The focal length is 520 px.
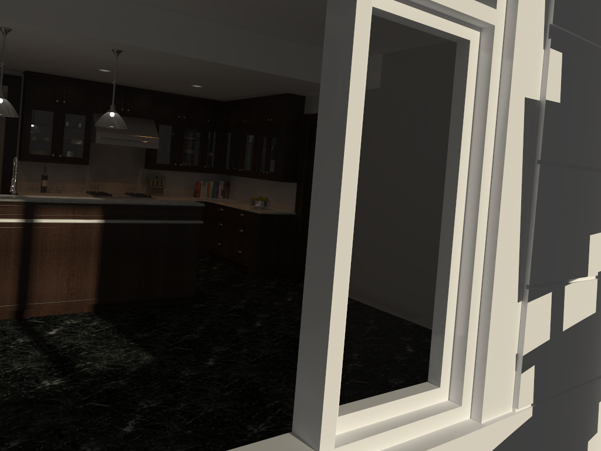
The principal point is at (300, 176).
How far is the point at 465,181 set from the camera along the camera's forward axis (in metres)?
2.12

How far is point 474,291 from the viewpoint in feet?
6.89

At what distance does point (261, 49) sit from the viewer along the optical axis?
5754 millimetres

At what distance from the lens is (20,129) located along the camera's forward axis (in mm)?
7419

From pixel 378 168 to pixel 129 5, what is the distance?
3.22 meters

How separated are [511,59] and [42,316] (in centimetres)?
456

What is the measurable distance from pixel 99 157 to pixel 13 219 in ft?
12.1

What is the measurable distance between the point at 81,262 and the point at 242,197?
412 cm

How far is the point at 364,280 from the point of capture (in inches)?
245

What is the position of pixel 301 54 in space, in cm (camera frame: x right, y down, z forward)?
(1, -143, 606)

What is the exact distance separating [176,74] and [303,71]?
63.9 inches

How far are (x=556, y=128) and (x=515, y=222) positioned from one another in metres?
0.47

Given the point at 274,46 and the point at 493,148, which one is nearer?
the point at 493,148

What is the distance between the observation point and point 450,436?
1.97m

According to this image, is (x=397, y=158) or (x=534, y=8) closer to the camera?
(x=534, y=8)

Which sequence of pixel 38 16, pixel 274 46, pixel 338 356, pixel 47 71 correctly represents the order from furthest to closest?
pixel 47 71, pixel 274 46, pixel 38 16, pixel 338 356

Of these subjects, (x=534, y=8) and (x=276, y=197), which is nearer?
(x=534, y=8)

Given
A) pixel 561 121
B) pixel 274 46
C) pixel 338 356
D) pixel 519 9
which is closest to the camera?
pixel 338 356

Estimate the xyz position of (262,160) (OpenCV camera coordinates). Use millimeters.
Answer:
(-578, -248, 7787)

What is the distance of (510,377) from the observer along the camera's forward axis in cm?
221

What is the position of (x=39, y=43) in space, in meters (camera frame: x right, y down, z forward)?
(-2.62, -1.34, 5.20)

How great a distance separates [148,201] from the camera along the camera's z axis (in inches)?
206

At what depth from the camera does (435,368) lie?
213 centimetres
